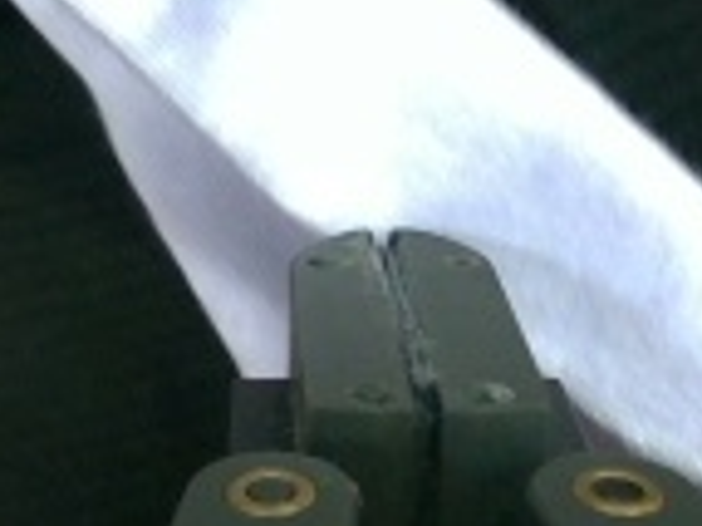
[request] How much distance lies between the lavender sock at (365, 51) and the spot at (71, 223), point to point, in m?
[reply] 0.044
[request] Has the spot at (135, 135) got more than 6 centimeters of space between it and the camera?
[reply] Yes.
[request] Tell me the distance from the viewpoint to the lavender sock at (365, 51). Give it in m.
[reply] 0.121
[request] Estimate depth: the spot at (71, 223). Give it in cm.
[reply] 13.4
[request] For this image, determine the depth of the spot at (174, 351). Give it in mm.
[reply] 127
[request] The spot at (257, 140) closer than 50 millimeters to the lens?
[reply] No.
